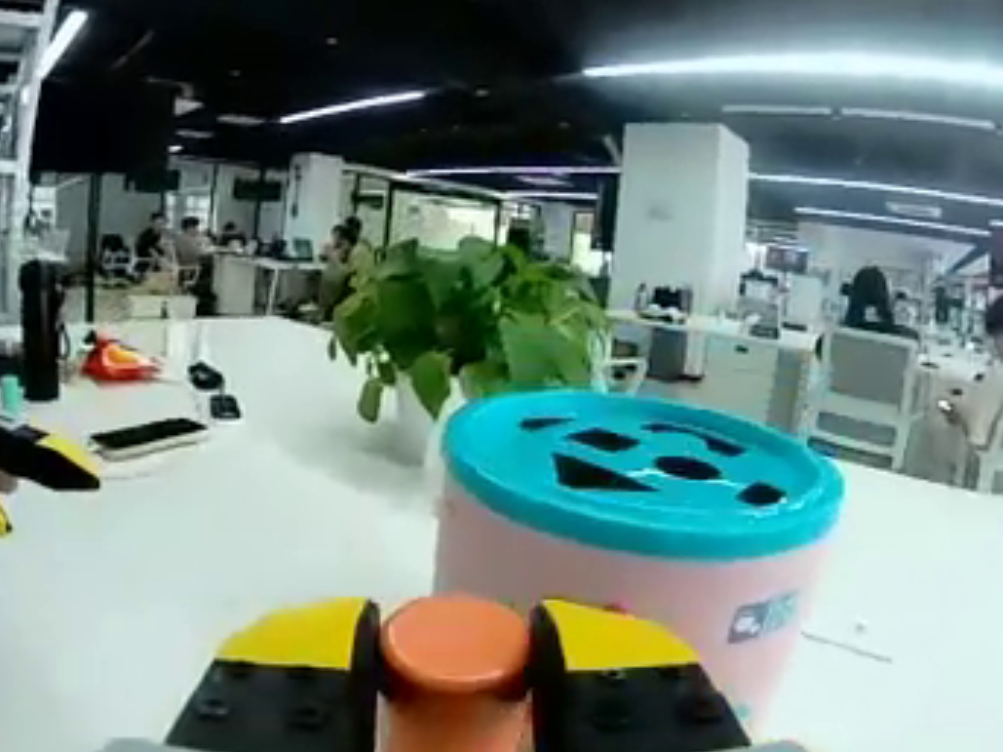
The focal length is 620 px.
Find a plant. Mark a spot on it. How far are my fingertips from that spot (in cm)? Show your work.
Where the fingertips would meet: pixel (484, 579), depth ≈ 12.8 cm
Plant: pixel (489, 317), depth ≈ 72.0 cm
Forward = object depth − fingertip depth = 72.0 − 12.8 = 59.2 cm
Right of the fingertips ≈ 5.4 cm
Down from the fingertips ≈ -6.8 cm
Distance = √(forward² + right² + down²) = √(59.2² + 5.4² + (-6.8)²) = 59.8 cm
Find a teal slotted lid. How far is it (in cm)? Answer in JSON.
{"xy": [665, 478], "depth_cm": 25.6}
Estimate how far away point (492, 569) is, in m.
0.234
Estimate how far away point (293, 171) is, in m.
6.093
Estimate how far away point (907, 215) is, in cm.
468.8
